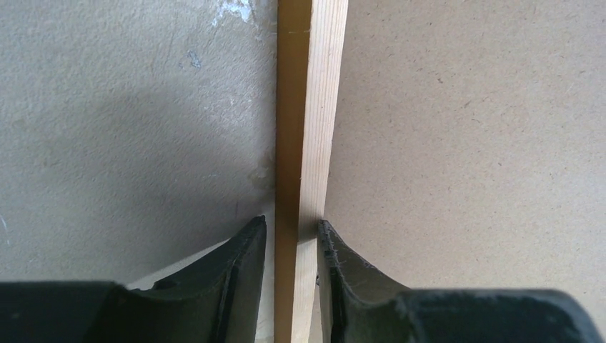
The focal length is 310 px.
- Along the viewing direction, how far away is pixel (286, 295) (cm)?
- 17.4 cm
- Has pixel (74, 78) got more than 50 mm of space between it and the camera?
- yes
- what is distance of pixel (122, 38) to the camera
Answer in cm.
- 8.6 cm
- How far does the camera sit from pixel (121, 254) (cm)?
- 11.7 cm
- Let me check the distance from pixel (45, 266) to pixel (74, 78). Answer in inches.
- 2.6 in
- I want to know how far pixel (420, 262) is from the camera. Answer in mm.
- 225 mm
